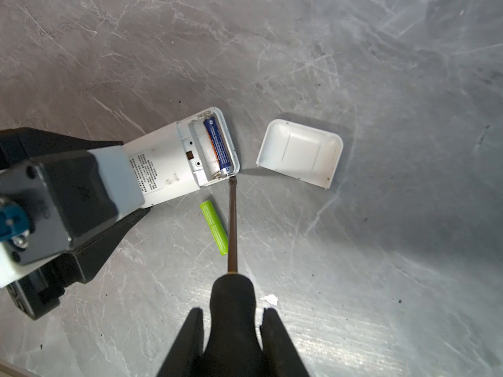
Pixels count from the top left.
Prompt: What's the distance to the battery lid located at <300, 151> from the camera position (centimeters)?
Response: 18.4 cm

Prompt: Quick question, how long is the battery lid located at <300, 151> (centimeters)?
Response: 5.6 cm

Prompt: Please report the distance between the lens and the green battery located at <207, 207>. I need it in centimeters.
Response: 20.1 cm

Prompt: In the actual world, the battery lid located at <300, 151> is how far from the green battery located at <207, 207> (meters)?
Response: 0.083 m

